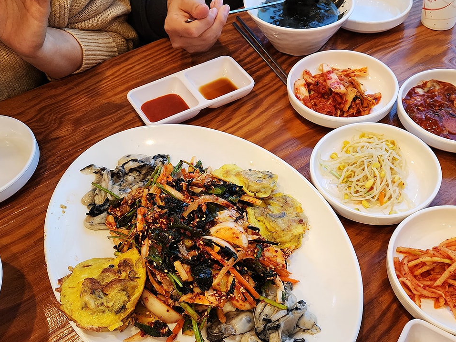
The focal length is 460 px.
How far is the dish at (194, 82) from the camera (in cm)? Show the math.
Endpoints: (137, 113), (247, 72)
Physical span: about 15.3 cm
Span in pixels = sqrt((247 - 137)^2 + (113 - 72)^2) = 117 px
Depth = focal length * physical span / span in pixels = 460 * 15.3 / 117 = 60.2 cm
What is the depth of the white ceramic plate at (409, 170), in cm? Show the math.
Endpoints: (309, 172), (441, 172)
Physical span: about 14.9 cm
Span in pixels = 441 - 309 = 132 px
Depth = focal length * physical span / span in pixels = 460 * 14.9 / 132 = 51.9 cm
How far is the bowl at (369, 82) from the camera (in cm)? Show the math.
Endpoints: (287, 89), (398, 89)
Physical span: about 14.7 cm
Span in pixels = 398 - 287 = 111 px
Depth = focal length * physical span / span in pixels = 460 * 14.7 / 111 = 60.9 cm
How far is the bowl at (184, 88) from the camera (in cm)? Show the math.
Endpoints: (138, 114), (247, 72)
Physical span: about 15.3 cm
Span in pixels = sqrt((247 - 138)^2 + (114 - 72)^2) = 117 px
Depth = focal length * physical span / span in pixels = 460 * 15.3 / 117 = 60.2 cm
